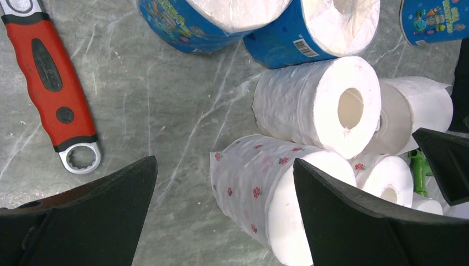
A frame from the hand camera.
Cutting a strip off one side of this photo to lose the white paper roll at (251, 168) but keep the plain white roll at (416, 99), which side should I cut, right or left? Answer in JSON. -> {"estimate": "left"}
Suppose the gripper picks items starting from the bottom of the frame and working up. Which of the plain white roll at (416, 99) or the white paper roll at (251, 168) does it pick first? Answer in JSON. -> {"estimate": "the white paper roll"}
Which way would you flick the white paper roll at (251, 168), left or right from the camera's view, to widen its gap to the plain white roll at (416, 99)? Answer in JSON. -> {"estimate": "left"}
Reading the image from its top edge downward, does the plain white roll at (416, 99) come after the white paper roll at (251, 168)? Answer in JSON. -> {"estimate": "no"}
